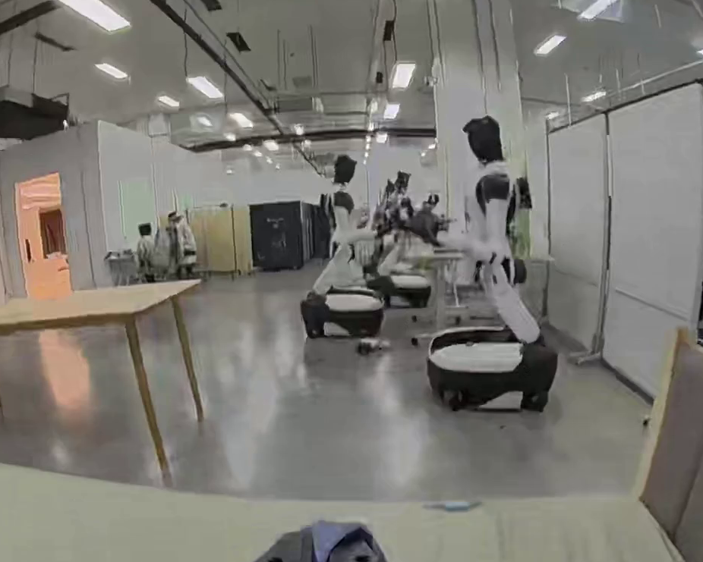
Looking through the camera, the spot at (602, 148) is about 2681 millimetres away.
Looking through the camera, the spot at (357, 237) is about 3596 millimetres away.
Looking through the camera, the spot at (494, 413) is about 2164 millimetres away.
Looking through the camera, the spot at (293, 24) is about 7210 millimetres away.
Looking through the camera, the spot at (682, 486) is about 590 millimetres away.
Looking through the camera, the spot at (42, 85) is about 6184 millimetres away.
